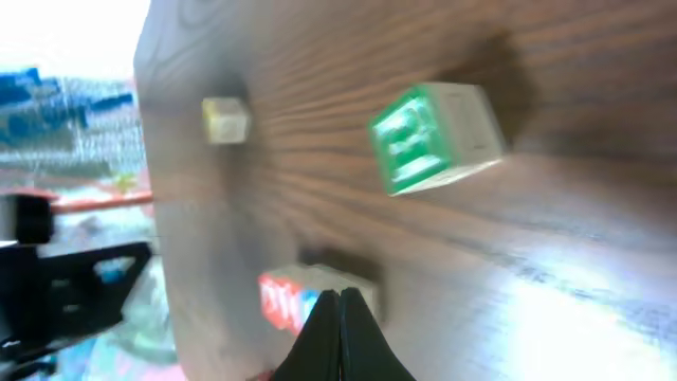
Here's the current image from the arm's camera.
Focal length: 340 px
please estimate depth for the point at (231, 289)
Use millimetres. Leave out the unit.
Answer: 413
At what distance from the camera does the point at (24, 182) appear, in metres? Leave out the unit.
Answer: 0.912
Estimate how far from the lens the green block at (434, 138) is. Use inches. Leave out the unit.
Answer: 4.2
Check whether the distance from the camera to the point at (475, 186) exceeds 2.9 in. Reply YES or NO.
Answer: YES.
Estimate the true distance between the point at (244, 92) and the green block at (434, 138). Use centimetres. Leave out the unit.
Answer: 22.6
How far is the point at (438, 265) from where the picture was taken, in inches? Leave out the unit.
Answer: 5.9
